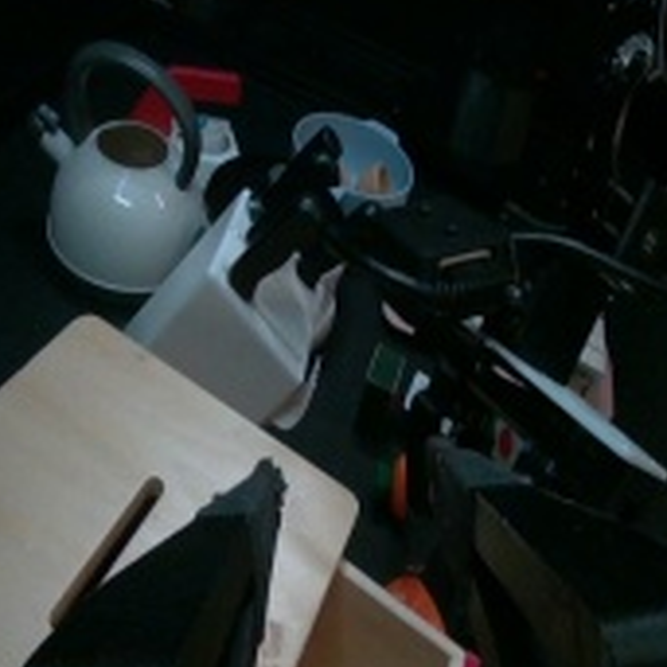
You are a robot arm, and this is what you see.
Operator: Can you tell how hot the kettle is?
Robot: No, I can't tell from a photo.
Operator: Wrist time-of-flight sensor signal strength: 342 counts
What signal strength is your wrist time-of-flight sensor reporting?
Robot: My wrist time-of-flight sensor is reporting a signal strength of 342 counts.
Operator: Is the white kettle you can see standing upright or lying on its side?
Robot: The white kettle is standing upright.
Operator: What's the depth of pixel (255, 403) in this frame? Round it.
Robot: 29 cm
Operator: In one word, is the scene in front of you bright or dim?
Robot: Dim
